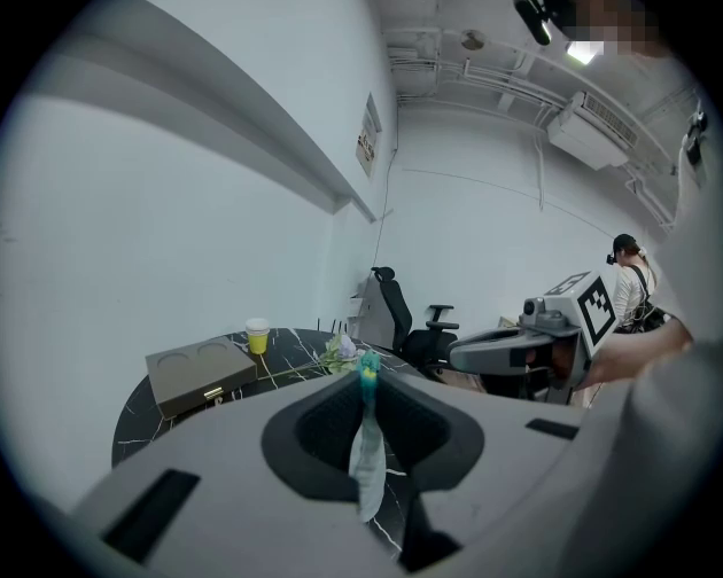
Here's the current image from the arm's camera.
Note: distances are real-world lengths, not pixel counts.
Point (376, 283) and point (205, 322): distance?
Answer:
Roughly 157.8 cm.
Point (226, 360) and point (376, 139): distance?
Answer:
Roughly 184.5 cm.
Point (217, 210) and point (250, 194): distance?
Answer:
Roughly 14.8 cm.
